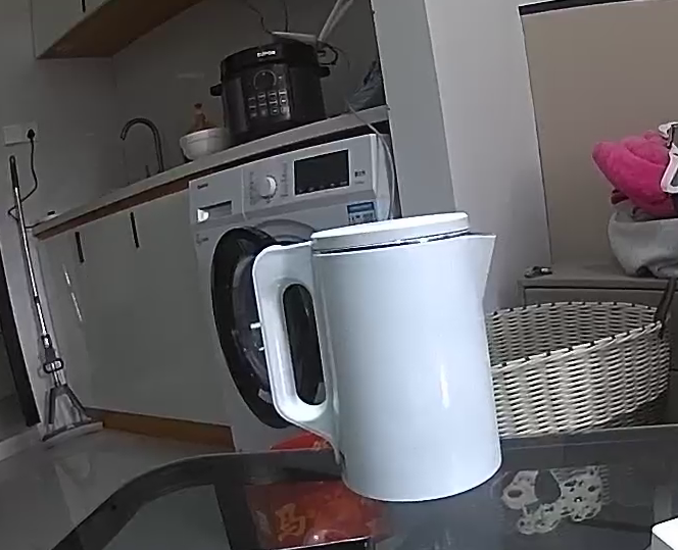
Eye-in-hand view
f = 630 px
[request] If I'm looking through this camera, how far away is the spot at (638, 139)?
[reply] about 1.29 metres
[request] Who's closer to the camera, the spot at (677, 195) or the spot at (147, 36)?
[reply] the spot at (677, 195)
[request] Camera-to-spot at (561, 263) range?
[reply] about 1.54 metres
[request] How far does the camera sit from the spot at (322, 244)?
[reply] about 0.50 metres
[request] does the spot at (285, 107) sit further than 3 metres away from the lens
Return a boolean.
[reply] false
